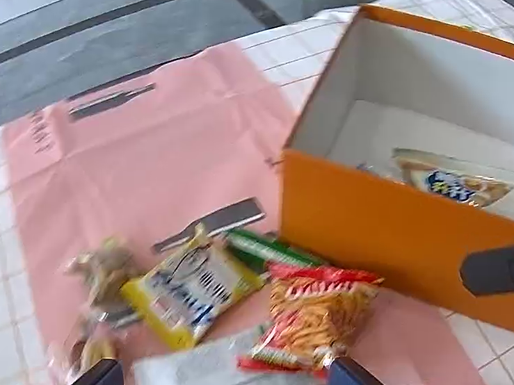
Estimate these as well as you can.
What width must the gripper clear to close on the yellow packet located at (197, 281)? Roughly is fine. approximately 8 centimetres
between the red strip-snack bag located at (318, 306) and the yellow packet located at (197, 281) which is further from camera the yellow packet
